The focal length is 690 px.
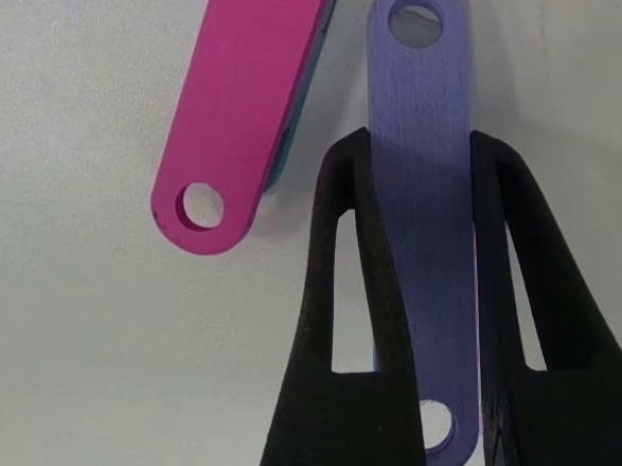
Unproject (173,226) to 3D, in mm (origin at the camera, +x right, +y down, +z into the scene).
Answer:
(-26, -2, 136)

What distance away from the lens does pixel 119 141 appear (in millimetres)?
147

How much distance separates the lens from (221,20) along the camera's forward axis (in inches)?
4.89

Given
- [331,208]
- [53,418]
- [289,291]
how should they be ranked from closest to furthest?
[331,208] < [289,291] < [53,418]

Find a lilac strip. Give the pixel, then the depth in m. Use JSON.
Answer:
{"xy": [415, 83], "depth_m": 0.114}

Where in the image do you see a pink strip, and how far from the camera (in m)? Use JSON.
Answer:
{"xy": [270, 19], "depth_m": 0.122}

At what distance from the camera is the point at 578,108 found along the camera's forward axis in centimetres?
12.6

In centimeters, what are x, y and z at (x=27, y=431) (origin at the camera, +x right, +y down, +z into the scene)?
(-6.6, 4.6, 17.0)

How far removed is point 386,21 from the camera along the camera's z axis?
12.1cm

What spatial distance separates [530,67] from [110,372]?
11.3 centimetres

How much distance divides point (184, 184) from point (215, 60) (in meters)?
0.025

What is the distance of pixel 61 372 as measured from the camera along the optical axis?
0.164 metres

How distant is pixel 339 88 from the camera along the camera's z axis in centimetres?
13.5

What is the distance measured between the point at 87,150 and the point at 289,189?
0.045 meters

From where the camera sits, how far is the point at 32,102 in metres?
0.149

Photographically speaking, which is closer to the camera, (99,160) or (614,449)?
(614,449)

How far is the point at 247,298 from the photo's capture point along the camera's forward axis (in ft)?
0.492

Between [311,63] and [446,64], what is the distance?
31mm

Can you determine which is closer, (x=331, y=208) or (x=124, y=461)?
(x=331, y=208)
